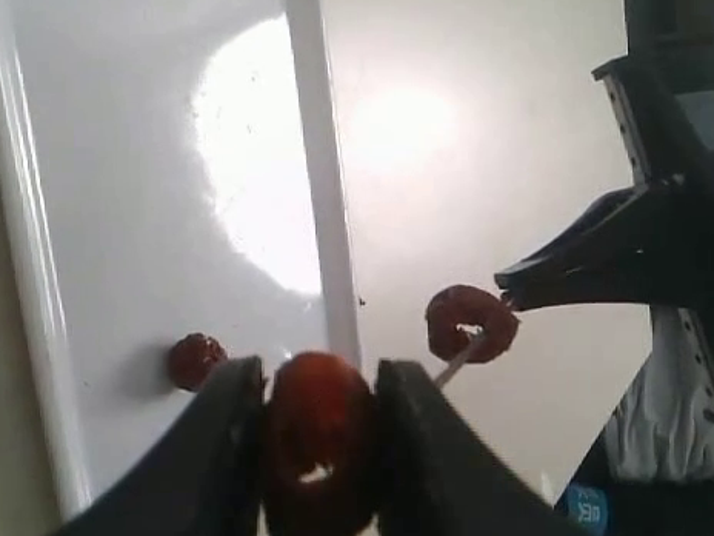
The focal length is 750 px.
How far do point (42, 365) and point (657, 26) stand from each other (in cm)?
359.2

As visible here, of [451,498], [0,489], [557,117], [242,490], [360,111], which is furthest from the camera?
[557,117]

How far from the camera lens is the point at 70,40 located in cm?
27.5

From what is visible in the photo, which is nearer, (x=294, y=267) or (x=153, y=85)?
(x=153, y=85)

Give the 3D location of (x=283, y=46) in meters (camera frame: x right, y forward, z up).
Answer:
(-0.037, 0.377, 0.112)

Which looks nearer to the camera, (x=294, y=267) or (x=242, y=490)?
(x=242, y=490)

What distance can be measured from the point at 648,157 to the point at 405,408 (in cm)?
21.9

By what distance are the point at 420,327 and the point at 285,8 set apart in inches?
8.90

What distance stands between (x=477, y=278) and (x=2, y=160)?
0.39 metres

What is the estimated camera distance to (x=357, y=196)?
441mm

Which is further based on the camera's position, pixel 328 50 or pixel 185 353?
pixel 328 50

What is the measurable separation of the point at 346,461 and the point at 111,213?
0.699 ft

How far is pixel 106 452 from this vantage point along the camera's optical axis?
0.30 meters

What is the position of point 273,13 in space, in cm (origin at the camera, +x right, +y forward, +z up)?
(-4.2, 37.0, 12.7)

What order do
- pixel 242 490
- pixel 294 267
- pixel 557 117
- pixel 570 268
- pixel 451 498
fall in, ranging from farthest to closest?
pixel 557 117 → pixel 294 267 → pixel 570 268 → pixel 242 490 → pixel 451 498

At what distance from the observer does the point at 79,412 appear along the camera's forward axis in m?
0.28

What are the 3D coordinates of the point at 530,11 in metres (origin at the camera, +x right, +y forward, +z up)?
(0.150, 0.654, 0.222)

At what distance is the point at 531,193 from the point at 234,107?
14.71 inches

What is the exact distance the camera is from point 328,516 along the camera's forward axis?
10.9 cm

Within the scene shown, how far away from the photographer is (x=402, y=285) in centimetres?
48.3

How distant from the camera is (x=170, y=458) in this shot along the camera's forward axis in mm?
86

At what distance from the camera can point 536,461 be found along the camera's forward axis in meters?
0.67

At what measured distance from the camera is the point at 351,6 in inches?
16.98
